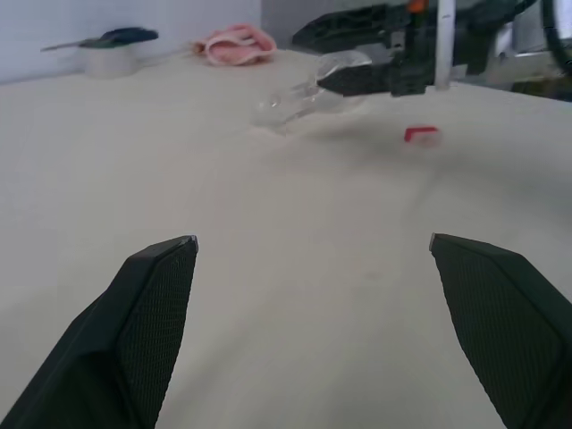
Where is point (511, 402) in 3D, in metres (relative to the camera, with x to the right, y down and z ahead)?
(0.044, 0.036, 0.067)

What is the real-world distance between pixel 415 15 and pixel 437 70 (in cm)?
4.3

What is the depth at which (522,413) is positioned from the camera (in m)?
0.065

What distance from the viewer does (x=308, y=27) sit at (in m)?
0.294

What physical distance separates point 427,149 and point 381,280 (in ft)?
0.725

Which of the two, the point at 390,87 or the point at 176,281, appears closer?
the point at 176,281

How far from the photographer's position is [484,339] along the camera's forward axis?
7.6 centimetres

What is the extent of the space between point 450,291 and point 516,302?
0.026m

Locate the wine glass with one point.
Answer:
[298,97]

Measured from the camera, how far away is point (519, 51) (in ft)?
0.804

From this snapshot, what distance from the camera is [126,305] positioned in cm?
6.3

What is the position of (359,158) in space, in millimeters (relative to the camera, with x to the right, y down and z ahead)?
(76, -60, 363)

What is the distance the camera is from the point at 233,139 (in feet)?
1.285

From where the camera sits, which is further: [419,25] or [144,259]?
[419,25]

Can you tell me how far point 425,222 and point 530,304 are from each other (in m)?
0.223

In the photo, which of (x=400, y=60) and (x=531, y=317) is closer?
(x=531, y=317)

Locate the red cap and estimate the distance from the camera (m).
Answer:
(416,130), 0.407 m

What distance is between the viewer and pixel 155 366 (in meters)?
0.070

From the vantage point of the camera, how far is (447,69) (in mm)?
265
